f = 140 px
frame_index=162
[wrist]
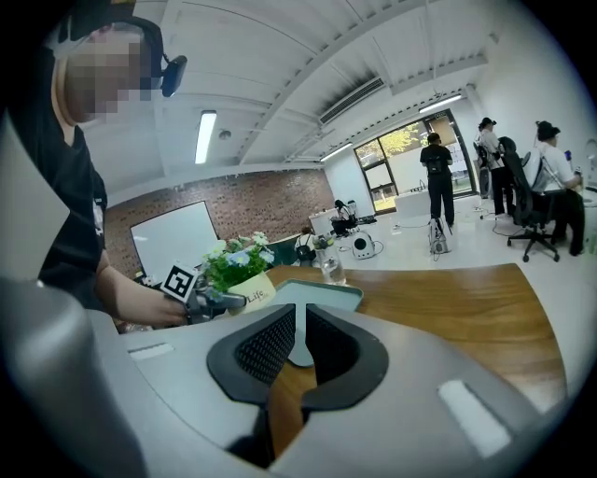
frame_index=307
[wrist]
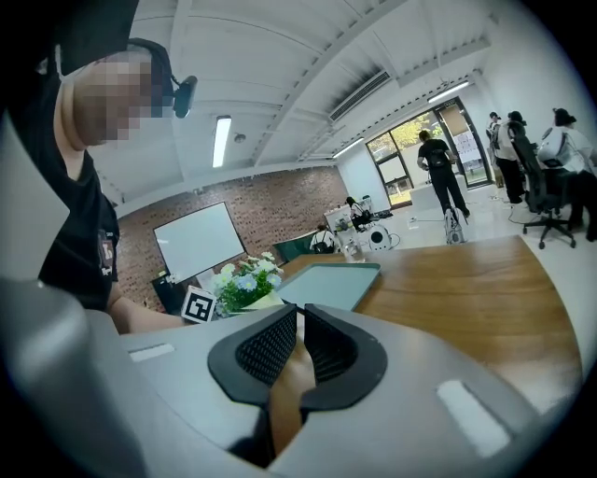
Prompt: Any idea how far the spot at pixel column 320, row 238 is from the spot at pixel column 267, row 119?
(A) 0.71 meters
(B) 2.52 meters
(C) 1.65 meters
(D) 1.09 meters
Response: (B)

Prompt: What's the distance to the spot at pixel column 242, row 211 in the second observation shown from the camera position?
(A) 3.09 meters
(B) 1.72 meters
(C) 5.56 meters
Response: (A)

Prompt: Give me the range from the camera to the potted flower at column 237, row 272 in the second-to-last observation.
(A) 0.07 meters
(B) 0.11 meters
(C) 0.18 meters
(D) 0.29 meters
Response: (D)

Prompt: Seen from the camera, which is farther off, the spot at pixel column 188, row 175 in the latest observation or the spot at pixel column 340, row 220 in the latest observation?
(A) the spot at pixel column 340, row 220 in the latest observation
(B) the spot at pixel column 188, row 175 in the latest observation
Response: (B)

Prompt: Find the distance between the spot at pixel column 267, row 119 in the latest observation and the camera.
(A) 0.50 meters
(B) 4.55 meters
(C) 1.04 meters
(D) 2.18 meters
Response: (D)

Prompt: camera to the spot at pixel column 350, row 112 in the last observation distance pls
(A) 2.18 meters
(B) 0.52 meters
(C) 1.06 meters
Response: (A)

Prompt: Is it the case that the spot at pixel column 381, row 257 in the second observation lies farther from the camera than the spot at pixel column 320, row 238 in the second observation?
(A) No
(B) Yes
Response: (A)

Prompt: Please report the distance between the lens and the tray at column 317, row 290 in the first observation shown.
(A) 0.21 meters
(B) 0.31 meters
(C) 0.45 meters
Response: (C)

